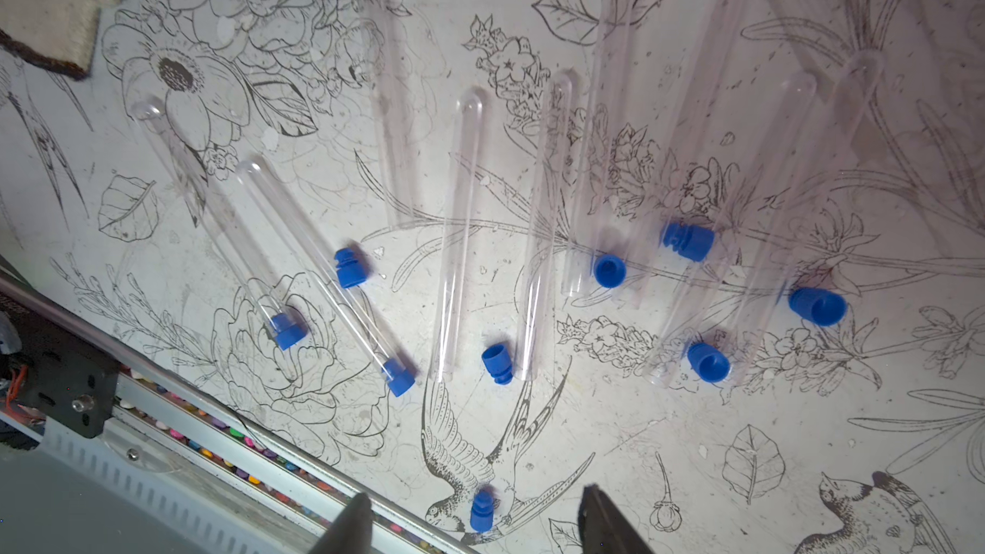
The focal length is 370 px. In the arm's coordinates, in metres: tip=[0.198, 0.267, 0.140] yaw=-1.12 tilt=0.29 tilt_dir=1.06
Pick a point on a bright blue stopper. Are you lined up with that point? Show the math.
Bright blue stopper: at (495, 356)
Spot straight below the gripper: (517, 345)
Error right in the picture ≈ -0.012 m
Error up in the picture ≈ -0.003 m
Picture right, in the arm's axes = (cos(yaw), sin(yaw)) = (cos(-1.12), sin(-1.12)) = (0.436, -0.900)
Picture up, in the arm's axes = (-sin(yaw), cos(yaw)) = (0.900, 0.436)
Move = error right * picture right + error up * picture up = -0.012 * (0.436, -0.900) + (-0.003) * (0.900, 0.436) = (-0.008, 0.009) m
Target = tip + move = (0.198, 0.267) + (-0.008, 0.009) = (0.190, 0.276) m
Distance to move = sqrt((-0.008)^2 + 0.009^2) = 0.012 m
Lined up (within 0.02 m)? 0.012 < 0.02, so yes
